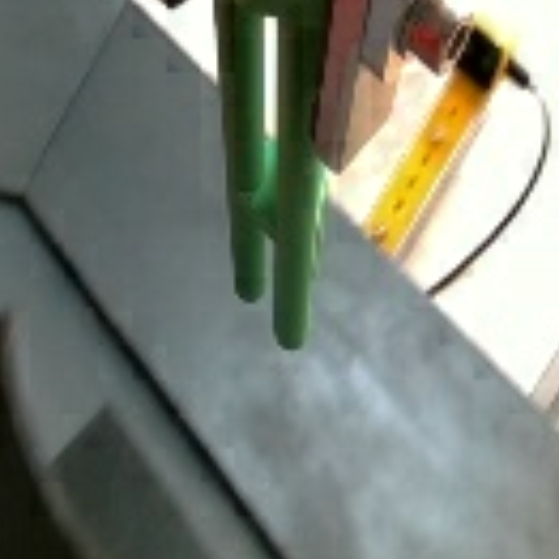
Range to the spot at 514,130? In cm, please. 62.6 cm
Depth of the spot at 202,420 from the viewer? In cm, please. 45.1 cm
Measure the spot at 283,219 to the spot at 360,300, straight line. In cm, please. 35.5 cm
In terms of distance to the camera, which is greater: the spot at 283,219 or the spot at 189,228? the spot at 189,228
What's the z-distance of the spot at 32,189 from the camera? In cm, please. 51.6 cm
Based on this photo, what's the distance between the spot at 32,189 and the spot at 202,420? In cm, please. 20.1 cm
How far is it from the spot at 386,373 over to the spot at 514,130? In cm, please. 24.6 cm
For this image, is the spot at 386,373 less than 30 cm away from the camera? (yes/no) no
